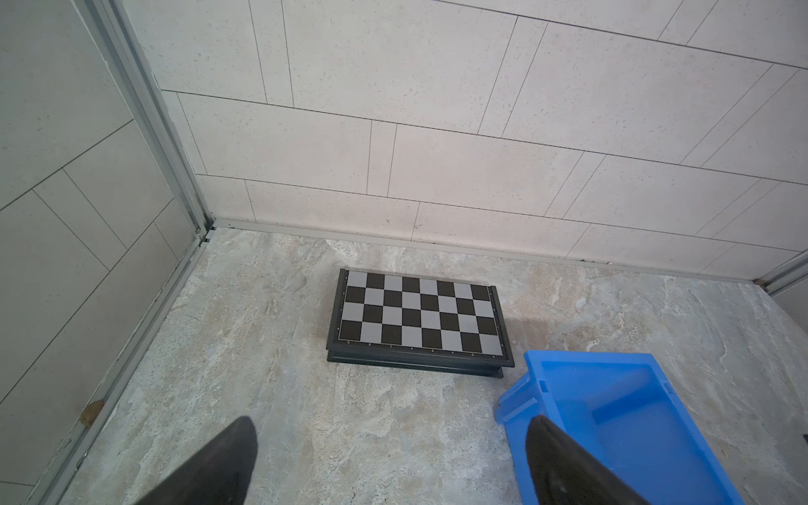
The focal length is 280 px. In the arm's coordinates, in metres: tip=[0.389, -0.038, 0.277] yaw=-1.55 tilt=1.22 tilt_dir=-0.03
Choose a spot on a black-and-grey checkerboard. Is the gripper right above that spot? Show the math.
Black-and-grey checkerboard: pixel (413, 312)
Going straight down, the gripper lands at: (361, 501)
Offset right in the picture: about 0.056 m
Offset up in the picture: about 0.191 m
Picture right, in the arm's axes = (cos(yaw), sin(yaw)) = (cos(-1.55), sin(-1.55)) = (0.021, -1.000)
Picture up, in the arm's axes = (-sin(yaw), cos(yaw)) = (1.000, 0.021)
Move = offset right * picture right + offset up * picture up = 0.056 * (0.021, -1.000) + 0.191 * (1.000, 0.021) = (0.192, -0.052) m
Target = tip + move = (0.389, -0.038) + (0.192, -0.052) = (0.581, -0.090) m
Length of the move = sqrt(0.192^2 + (-0.052)^2) = 0.199 m
Lined up (within 0.02 m)? 0.199 >= 0.02, so no
